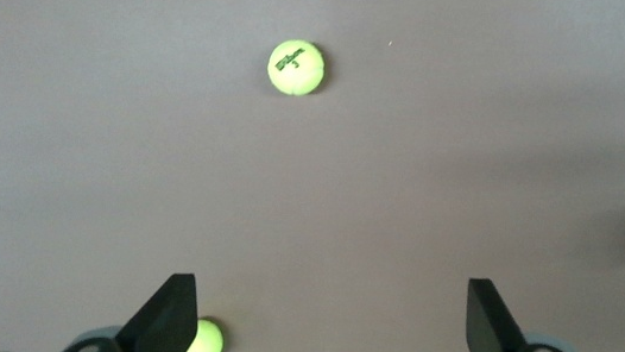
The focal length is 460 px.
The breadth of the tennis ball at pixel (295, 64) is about 7 centimetres.
